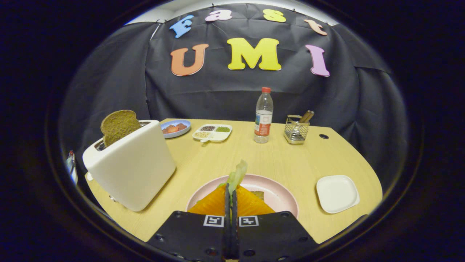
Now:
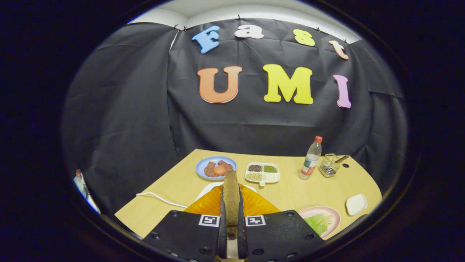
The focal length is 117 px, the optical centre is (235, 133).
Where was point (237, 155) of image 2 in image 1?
[199, 120]
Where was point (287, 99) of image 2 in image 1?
[252, 66]
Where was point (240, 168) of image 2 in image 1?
[193, 128]
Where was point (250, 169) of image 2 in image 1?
[202, 128]
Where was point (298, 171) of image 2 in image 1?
[254, 133]
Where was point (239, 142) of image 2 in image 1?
[205, 110]
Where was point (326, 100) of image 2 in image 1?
[297, 67]
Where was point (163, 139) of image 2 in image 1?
[141, 113]
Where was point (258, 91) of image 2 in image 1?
[223, 61]
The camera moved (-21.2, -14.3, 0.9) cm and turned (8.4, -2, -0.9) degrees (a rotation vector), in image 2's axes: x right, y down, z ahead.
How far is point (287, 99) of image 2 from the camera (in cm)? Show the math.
Same point in image 1: (252, 66)
Lens distortion: too large to triangulate
Depth by eye ≈ 70.3 cm
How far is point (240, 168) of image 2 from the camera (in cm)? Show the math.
Same point in image 1: (193, 128)
Lens distortion: too large to triangulate
Depth by eye ≈ 56.9 cm
